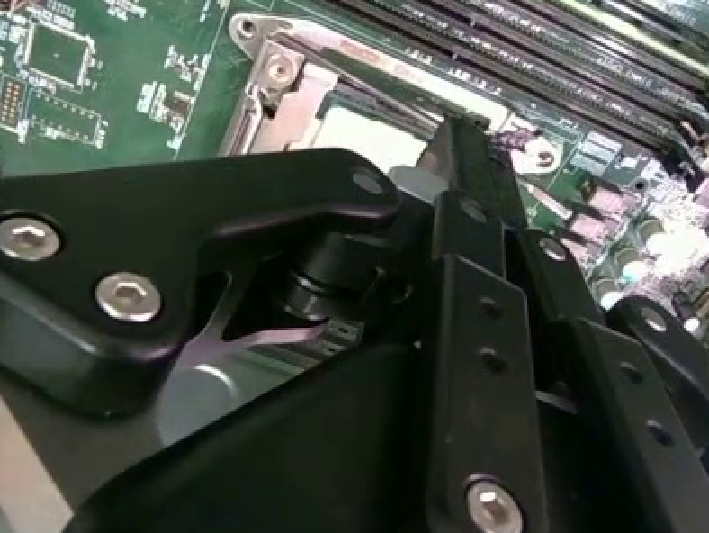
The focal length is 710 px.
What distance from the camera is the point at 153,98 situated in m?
0.206

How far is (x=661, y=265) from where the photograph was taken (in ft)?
0.760

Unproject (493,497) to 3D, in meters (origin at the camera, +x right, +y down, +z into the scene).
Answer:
(0.013, 0.021, 0.066)

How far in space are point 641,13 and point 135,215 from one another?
15.3 centimetres

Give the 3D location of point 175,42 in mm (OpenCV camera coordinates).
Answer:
(-49, -62, 195)

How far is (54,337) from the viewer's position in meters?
0.069

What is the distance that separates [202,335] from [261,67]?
116 mm

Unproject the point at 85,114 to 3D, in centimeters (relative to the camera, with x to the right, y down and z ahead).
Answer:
(-7.8, -4.5, 21.1)

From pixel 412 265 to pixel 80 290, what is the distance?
5.2cm

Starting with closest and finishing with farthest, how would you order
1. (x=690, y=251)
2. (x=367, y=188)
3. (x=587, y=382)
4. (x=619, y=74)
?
(x=587, y=382) < (x=367, y=188) < (x=619, y=74) < (x=690, y=251)

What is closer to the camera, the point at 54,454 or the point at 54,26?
the point at 54,454

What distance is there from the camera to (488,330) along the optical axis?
0.285 ft

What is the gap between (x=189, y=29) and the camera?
0.632 feet

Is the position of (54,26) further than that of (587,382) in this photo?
Yes

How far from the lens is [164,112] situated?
0.683 feet

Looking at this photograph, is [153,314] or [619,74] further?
[619,74]

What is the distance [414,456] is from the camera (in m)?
0.071

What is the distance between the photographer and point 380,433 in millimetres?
77

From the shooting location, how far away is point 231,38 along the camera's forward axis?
0.634ft

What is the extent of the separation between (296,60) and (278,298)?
10.1 centimetres

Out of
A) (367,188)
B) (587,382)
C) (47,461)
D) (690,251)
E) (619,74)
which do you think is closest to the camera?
(47,461)

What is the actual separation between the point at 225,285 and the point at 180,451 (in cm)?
3.3

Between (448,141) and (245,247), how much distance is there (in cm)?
6.5
